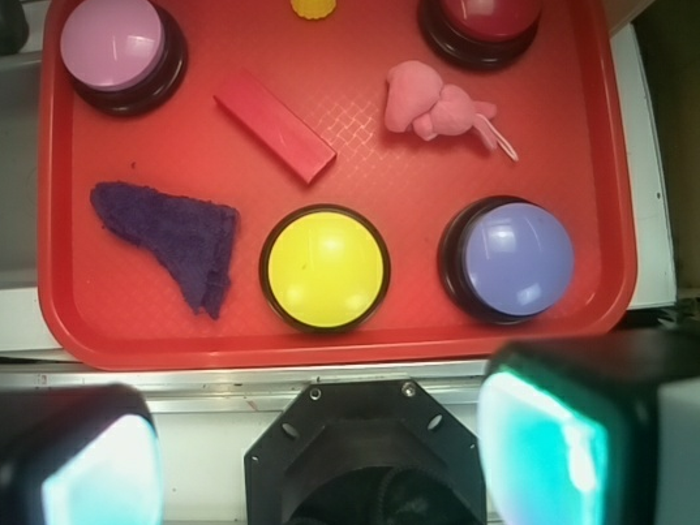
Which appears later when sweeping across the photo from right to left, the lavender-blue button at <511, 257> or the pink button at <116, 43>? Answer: The pink button
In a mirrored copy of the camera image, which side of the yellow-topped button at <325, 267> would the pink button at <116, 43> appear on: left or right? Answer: Right
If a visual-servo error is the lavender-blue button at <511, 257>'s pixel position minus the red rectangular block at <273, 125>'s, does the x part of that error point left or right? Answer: Right
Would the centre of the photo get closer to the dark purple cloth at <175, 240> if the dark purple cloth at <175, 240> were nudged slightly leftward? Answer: No
